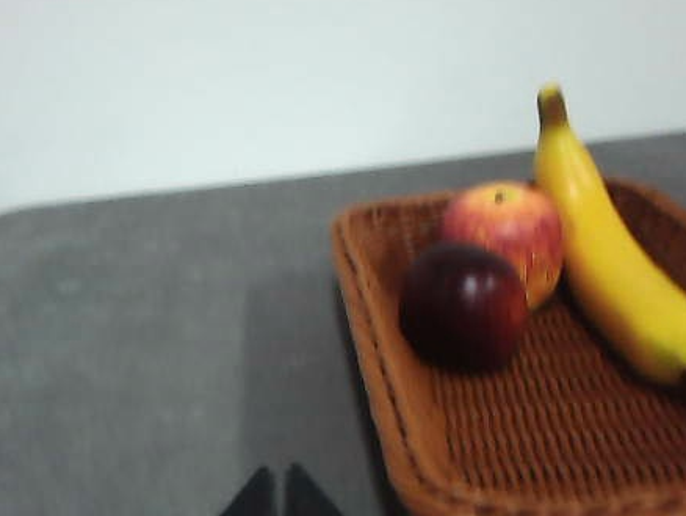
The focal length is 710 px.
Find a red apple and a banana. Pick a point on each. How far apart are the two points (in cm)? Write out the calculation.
Red apple: pixel (508, 231), depth ≈ 38.0 cm
Banana: pixel (614, 253), depth ≈ 37.9 cm
Offset across the image ≈ 5.7 cm
Depth offset = 38.0 - 37.9 = 0.1 cm
Distance = √(offset across the image² + depth offset²) = √(5.7² + 0.1²) = 5.7 cm
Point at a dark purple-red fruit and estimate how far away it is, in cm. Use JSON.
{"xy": [465, 308], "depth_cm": 34.0}
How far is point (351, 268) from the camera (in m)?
0.39
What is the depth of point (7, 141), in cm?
69.8
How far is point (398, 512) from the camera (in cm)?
30.0
